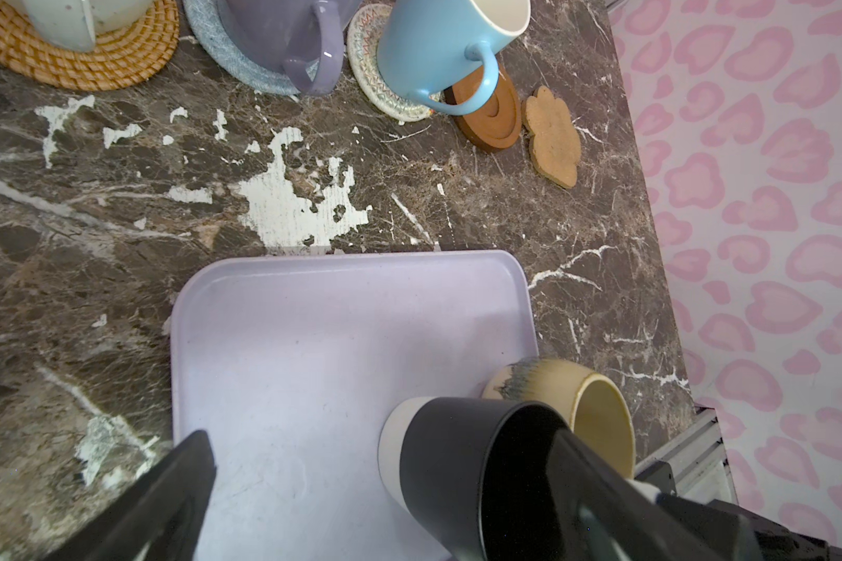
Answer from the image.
In the tool frame, what's the up-or-down component of the offset to the grey-blue coaster @ (225, 57) from the tool axis? Answer in a sentence.
I'd say 9.1 centimeters up.
In the tool frame, what's the up-or-down component of the offset to the cream coaster @ (366, 62) from the tool axis? Answer in a sentence.
I'd say 8.8 centimeters up.
The grey-blue coaster @ (225, 57): left or right of the hand? Tell me briefly.
left
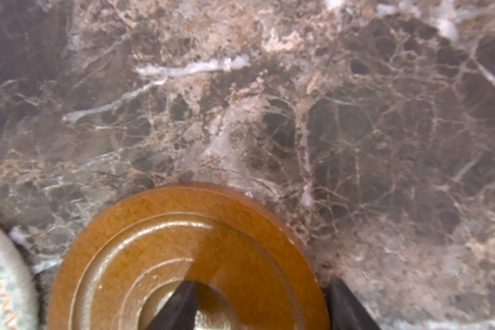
In the tool frame, what's the up-or-down component of the offset to the wooden dish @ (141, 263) from the tool axis? Answer in a sentence.
I'd say 1.0 centimeters up.
The wooden dish: left or right of the hand? Tell me briefly.
left
